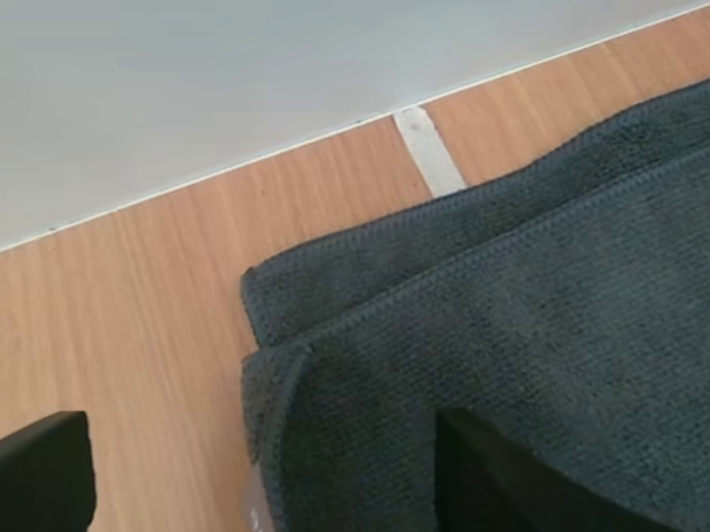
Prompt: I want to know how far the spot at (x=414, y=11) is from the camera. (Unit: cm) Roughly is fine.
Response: 17 centimeters

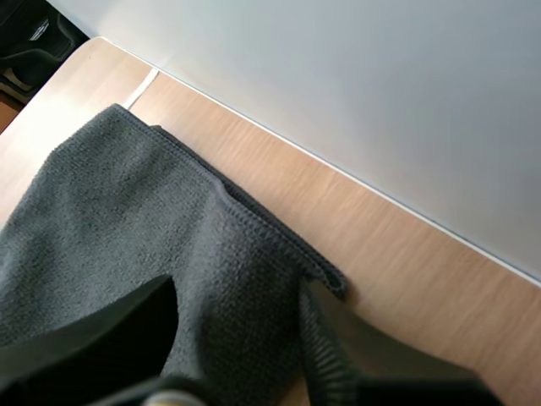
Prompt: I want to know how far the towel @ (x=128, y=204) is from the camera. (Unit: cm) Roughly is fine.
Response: 17 centimeters

